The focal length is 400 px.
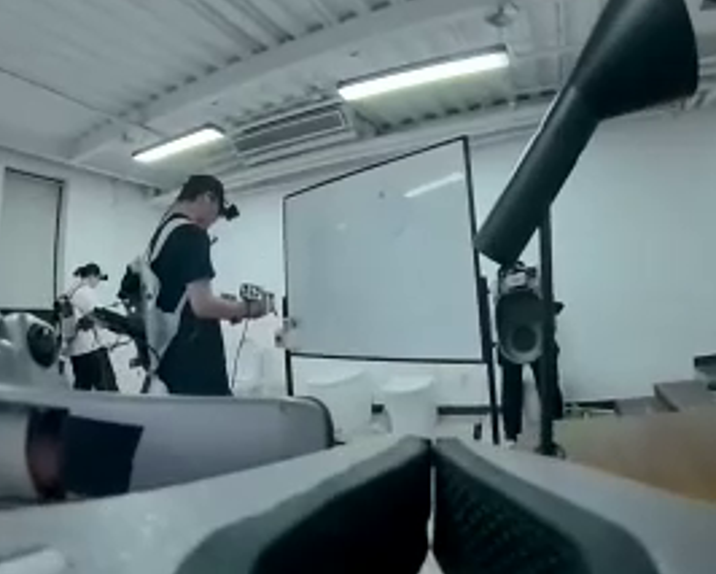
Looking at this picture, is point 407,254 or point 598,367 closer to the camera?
point 407,254

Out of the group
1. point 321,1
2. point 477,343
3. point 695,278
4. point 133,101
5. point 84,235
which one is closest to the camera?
point 477,343

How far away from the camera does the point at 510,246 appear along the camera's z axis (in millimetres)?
325

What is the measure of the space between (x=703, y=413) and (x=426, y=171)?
4.382ft

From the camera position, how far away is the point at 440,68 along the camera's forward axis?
2.337m

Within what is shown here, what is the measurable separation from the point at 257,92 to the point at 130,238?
273.8cm

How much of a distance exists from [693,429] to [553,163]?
2.709ft

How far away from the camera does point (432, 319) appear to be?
5.367 feet

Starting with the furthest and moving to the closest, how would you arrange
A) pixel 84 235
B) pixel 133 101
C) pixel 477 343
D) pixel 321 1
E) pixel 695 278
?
pixel 84 235, pixel 133 101, pixel 695 278, pixel 321 1, pixel 477 343

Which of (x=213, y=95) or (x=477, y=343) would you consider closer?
(x=477, y=343)

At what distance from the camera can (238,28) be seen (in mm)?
2464

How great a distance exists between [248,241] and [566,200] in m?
3.349

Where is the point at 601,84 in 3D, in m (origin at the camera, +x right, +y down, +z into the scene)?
(0.195, -0.164, 0.266)

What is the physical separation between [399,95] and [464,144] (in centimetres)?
218.3

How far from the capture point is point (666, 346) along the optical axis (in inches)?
110.81

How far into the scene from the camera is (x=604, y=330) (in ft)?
10.104

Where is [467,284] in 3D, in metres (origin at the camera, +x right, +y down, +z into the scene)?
(0.417, -0.006, 1.527)

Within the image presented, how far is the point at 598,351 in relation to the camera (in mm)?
3098

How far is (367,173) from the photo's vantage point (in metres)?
1.894

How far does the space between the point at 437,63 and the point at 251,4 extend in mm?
1266

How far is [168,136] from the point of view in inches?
149.91

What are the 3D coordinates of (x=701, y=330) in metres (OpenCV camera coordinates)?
(2.822, 0.444, 2.668)
